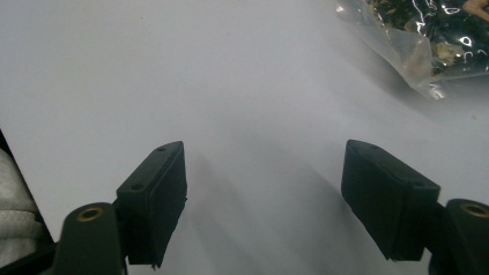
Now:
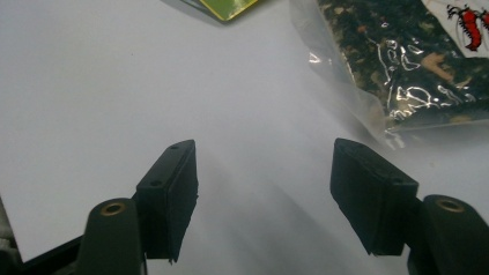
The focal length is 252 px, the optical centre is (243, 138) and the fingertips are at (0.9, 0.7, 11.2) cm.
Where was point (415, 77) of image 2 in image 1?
[457, 23]
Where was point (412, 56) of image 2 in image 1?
[451, 0]
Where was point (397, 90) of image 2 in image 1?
[436, 38]
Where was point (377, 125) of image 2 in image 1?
[415, 74]
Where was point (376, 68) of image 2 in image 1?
[410, 16]
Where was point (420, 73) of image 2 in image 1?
[461, 18]
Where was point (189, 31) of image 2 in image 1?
out of view
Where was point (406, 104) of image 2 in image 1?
[447, 52]
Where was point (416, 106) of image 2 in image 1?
[459, 54]
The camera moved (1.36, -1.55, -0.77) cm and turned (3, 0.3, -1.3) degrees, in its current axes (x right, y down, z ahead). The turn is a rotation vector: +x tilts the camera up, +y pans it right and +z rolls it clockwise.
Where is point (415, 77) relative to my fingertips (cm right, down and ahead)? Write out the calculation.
In image 1: (457, 23)
Lens distortion: small
Without the rotation = (457, 23) rotated by (-3, -0.3, 1.3) degrees = (453, 44)
Shift in x = 453 − 415 = 38 px
Pixels from centre = 453 − 243 = 210 px
Depth = (focal length × move right − pixels from centre × move ahead) ÷ shift = (252 × 1.36 − 210 × (-0.77)) ÷ 38 = (342.72 − (-161.7)) ÷ 38 = 504.42 ÷ 38 = 13.3 cm
Right of the camera = (x − centre x) × depth ÷ focal length = (415 − 243) × 13.3 ÷ 252 = 9.1 cm
Down from the camera = (y − centre y) × depth ÷ focal length = (77 − 138) × 13.3 ÷ 252 = -3.2 cm
From the fingertips = (right, down, depth) − fingertips = (9.1, -3.2, 13.3) − (0.9, 0.7, 11.2) = (8.2, -3.9, 2.1) cm
Is that point where the fingertips would close? no
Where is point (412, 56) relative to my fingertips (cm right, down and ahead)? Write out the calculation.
In image 1: (451, 0)
Lens distortion: small
Without the rotation = (451, 0) rotated by (-3, -0.3, 1.3) degrees = (446, 22)
Shift in x = 446 − 412 = 34 px
Pixels from centre = 446 − 243 = 203 px
Depth = (focal length × move right − pixels from centre × move ahead) ÷ shift = (252 × 1.36 − 203 × (-0.77)) ÷ 34 = (342.72 − (-156.31)) ÷ 34 = 499.03 ÷ 34 = 14.7 cm
Right of the camera = (x − centre x) × depth ÷ focal length = (412 − 243) × 14.7 ÷ 252 = 9.9 cm
Down from the camera = (y − centre y) × depth ÷ focal length = (56 − 138) × 14.7 ÷ 252 = -4.8 cm
From the fingertips = (right, down, depth) − fingertips = (9.9, -4.8, 14.7) − (0.9, 0.7, 11.2) = (9.0, -5.5, 3.5) cm
Is that point where the fingertips would close? no
